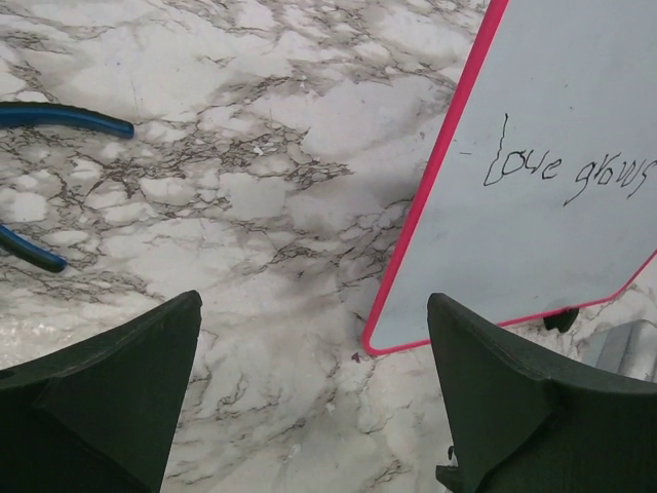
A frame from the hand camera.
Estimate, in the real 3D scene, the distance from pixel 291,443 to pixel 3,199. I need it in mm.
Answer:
Roughly 262 millimeters.
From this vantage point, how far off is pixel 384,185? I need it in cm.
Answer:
Roughly 39.5 centimeters.
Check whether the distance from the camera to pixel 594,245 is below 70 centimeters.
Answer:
Yes.
